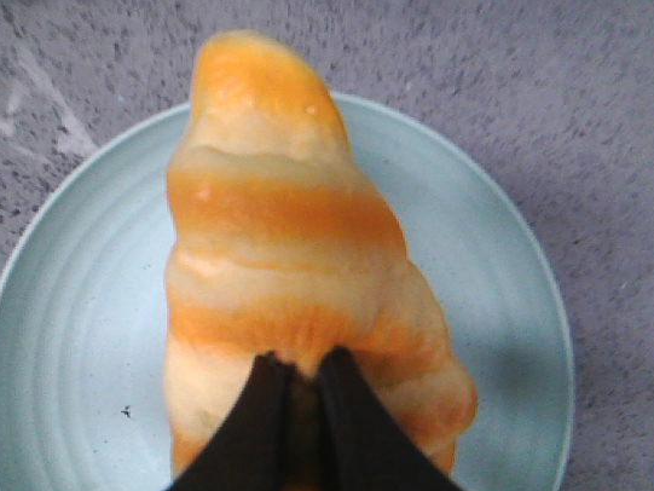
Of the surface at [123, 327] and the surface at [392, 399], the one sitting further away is the surface at [123, 327].
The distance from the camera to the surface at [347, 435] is 8.4 centimeters.
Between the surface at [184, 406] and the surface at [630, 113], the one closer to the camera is the surface at [184, 406].
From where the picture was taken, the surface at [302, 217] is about 11.9 centimeters away.
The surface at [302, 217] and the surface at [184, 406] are 4.6 centimeters apart.
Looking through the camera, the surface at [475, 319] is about 22.8 centimeters away.
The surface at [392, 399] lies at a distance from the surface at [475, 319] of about 11.3 centimeters.
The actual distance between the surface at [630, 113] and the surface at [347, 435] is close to 23.7 centimeters.
